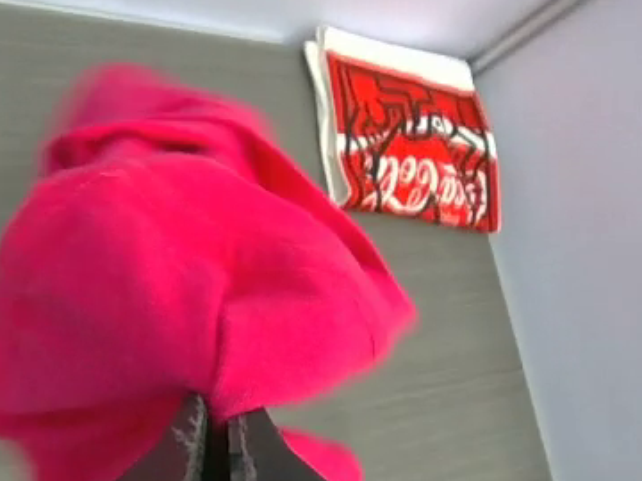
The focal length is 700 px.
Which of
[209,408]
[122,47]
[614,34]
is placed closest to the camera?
[209,408]

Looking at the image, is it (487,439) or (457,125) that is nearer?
(487,439)

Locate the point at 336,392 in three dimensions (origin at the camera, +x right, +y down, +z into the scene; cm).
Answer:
(1.5, 15.3, 69.7)

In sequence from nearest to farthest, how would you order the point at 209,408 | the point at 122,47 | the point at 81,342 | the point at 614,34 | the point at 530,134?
the point at 209,408 < the point at 81,342 < the point at 122,47 < the point at 614,34 < the point at 530,134

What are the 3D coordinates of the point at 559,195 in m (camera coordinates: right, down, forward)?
(0.288, -0.053, 0.902)

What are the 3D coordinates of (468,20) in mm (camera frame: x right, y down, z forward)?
(175, -264, 904)

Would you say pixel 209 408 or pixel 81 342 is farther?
pixel 81 342

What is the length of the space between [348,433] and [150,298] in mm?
565

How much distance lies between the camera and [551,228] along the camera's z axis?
35.71 inches

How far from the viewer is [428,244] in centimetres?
85.0

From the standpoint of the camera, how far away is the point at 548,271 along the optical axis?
910mm

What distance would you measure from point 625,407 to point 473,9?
1.635 feet

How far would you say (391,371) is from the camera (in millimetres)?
749

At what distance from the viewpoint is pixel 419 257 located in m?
0.83

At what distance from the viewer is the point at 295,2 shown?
780 millimetres

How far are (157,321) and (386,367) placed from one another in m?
0.61

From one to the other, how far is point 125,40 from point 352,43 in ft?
0.91

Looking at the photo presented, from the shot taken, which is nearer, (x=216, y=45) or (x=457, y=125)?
(x=216, y=45)

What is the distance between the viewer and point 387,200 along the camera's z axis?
2.588 ft

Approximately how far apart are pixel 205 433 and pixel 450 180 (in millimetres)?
784

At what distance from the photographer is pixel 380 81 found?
2.802ft

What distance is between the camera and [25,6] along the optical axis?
652 millimetres

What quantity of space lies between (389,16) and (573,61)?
8.91 inches
